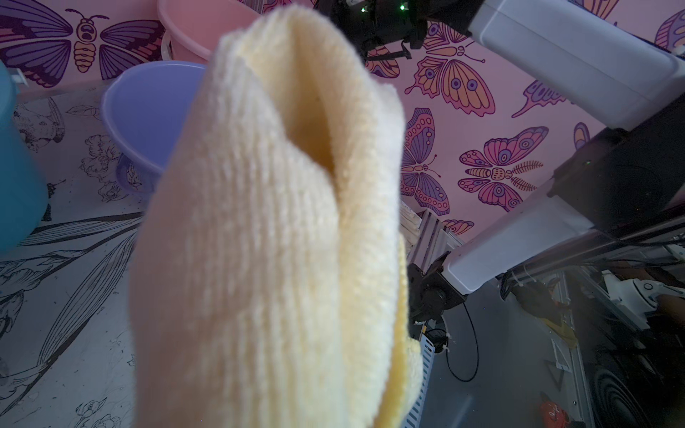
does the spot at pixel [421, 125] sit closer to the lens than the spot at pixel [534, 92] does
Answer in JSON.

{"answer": false}

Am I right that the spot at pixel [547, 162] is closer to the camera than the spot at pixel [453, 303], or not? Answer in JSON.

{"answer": false}

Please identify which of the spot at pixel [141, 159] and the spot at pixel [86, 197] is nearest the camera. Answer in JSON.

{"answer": "spot at pixel [141, 159]"}

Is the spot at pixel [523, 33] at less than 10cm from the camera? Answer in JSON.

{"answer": false}

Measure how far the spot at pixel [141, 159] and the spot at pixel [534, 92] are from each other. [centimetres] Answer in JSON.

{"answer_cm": 66.7}

